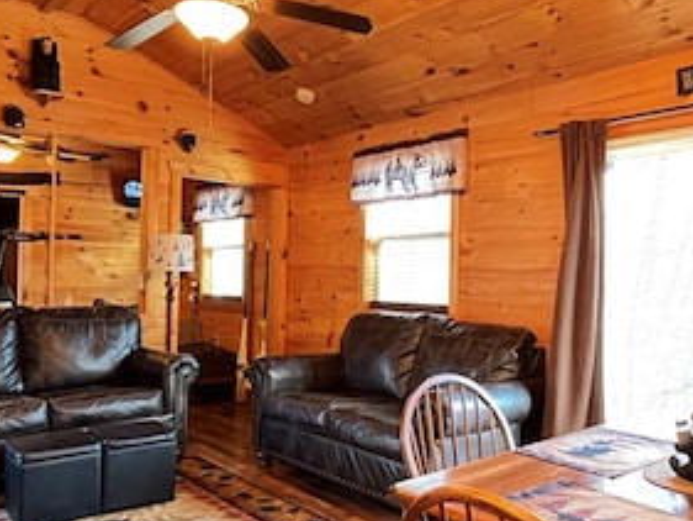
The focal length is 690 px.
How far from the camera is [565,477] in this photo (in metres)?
1.71

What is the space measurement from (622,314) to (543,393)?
2.02 ft

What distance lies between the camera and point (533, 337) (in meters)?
3.88

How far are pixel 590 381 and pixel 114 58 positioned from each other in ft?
13.4

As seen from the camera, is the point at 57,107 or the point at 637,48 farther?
the point at 57,107

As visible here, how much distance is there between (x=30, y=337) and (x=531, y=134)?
3322 mm

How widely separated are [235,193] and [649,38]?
4455 millimetres

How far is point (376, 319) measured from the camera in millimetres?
4666

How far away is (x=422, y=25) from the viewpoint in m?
3.86

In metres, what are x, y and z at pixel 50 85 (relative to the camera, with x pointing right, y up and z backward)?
(-1.98, 1.19, -4.89)

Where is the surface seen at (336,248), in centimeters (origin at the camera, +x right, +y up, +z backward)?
(-5, 10, -565)

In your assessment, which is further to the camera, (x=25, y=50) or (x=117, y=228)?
(x=117, y=228)

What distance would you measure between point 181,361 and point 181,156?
6.27 ft

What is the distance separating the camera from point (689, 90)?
3.27 m

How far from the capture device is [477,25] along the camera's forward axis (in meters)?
3.71

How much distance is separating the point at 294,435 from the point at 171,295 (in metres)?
2.08

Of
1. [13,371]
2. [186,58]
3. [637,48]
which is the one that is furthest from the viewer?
[186,58]

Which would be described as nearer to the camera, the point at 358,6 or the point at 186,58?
the point at 358,6

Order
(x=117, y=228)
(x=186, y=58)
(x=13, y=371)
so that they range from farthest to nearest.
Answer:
(x=117, y=228), (x=186, y=58), (x=13, y=371)

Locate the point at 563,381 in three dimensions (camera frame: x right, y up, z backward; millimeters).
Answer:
(1161, -639, -3589)

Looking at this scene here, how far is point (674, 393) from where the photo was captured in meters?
3.54

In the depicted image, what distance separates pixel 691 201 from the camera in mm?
3454

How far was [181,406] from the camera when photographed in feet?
14.3
